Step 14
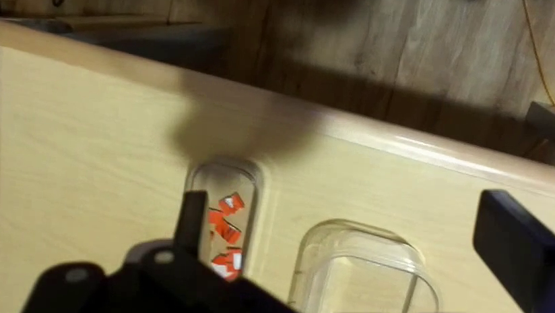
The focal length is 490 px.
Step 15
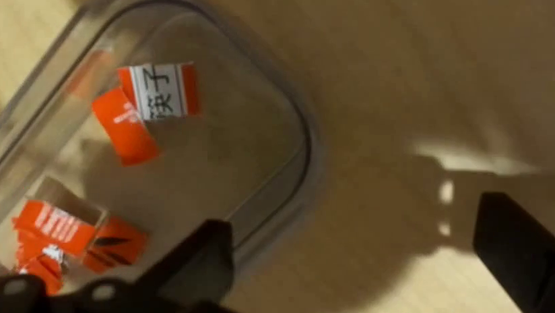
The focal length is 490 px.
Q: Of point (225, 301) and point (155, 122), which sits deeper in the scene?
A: point (155, 122)
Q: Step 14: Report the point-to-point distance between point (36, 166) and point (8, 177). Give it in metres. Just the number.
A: 0.051
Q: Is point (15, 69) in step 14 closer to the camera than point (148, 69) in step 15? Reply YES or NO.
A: NO.
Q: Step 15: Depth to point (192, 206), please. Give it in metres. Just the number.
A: 0.201
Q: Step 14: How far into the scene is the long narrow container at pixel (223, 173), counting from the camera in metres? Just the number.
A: 0.568
